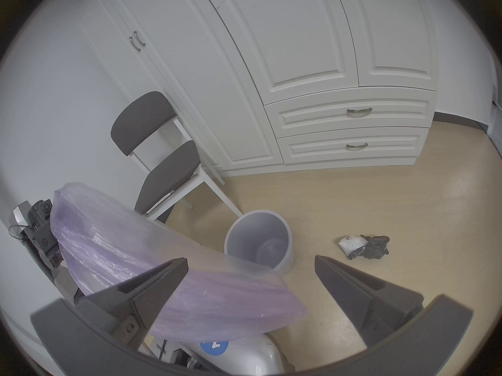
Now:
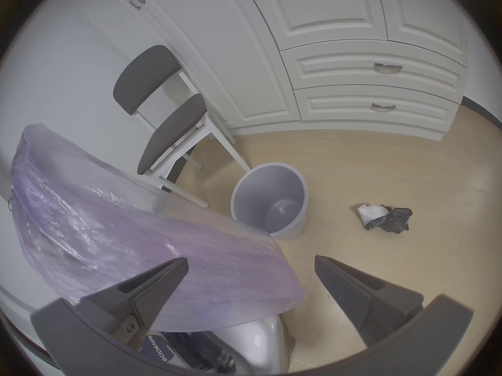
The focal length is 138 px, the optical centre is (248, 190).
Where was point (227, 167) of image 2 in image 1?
[217, 209]
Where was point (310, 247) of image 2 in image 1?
[299, 281]
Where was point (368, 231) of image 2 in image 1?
[351, 260]
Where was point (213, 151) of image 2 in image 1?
[203, 192]
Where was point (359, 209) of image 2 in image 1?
[340, 242]
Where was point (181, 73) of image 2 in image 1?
[175, 120]
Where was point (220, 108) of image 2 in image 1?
[211, 153]
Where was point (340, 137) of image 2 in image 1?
[320, 177]
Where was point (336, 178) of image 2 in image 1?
[318, 215]
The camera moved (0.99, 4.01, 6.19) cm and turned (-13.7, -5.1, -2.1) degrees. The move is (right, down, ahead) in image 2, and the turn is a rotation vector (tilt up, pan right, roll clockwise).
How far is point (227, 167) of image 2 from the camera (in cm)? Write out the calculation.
In image 1: (217, 209)
Lens distortion: small
Without the rotation = (217, 209) rotated by (13.7, 5.1, 2.1) degrees = (230, 175)
Parallax in y = 175 − 167 = 8 px, too small to triangulate
Estimated depth ≈ 88.3 cm
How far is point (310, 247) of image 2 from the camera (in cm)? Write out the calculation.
In image 1: (299, 281)
Lens distortion: too large to triangulate
Estimated depth ≈ 46.7 cm
